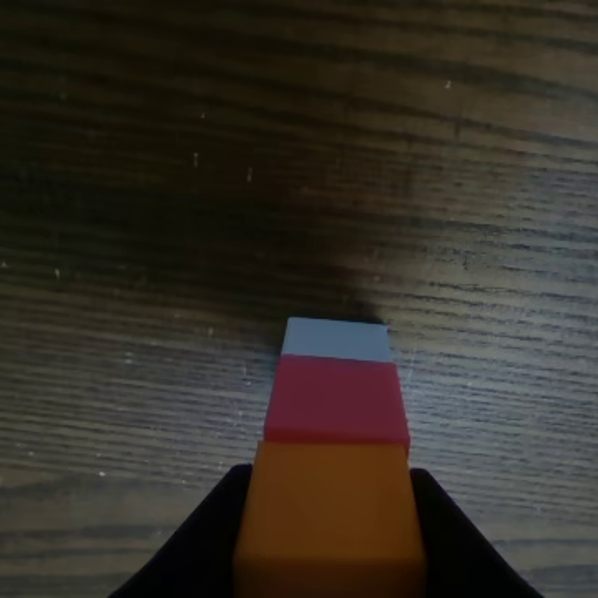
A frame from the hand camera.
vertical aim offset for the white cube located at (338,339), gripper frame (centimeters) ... 0.8 up
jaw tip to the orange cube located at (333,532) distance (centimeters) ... 2.5
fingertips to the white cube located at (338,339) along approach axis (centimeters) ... 4.2
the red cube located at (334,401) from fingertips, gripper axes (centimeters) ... 0.1 to the right, 1.5 up, 0.9 forward
